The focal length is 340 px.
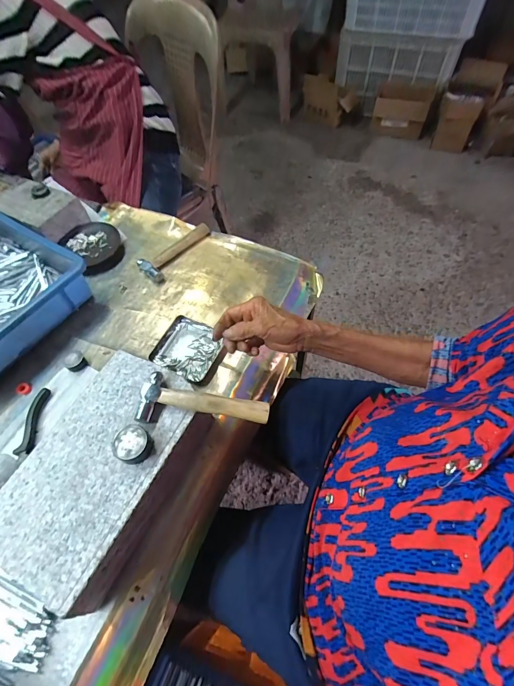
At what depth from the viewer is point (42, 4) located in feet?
2.556

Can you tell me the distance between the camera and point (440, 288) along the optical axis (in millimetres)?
1259

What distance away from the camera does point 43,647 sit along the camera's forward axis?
1.136ft

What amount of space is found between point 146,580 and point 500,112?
2158 mm

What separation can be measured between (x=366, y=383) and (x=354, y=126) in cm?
193.4

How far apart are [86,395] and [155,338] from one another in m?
0.158

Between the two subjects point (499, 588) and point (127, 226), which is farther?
point (127, 226)

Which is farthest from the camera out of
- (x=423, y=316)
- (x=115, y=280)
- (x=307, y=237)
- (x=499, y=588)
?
(x=307, y=237)

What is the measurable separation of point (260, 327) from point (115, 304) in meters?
0.321

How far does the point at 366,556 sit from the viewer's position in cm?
26.8

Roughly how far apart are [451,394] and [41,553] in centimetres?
42.6

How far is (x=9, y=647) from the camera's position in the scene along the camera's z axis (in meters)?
0.342

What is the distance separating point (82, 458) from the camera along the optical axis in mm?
375

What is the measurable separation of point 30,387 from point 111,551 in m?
0.308

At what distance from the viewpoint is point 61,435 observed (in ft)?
1.283

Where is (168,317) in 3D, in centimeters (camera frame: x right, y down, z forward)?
(-15.0, -4.3, 57.2)

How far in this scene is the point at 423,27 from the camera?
6.134 feet

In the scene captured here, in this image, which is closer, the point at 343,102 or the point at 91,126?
the point at 91,126

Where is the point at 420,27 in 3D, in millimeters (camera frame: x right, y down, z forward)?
(894, -1719, 1838)

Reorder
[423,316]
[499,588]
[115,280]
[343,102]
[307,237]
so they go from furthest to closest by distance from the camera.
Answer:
[343,102], [307,237], [423,316], [115,280], [499,588]

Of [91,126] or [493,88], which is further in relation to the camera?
[493,88]

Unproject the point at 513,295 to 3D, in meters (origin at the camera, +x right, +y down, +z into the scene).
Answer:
(0.939, -0.173, 1.234)

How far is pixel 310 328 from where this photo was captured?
1.369 ft
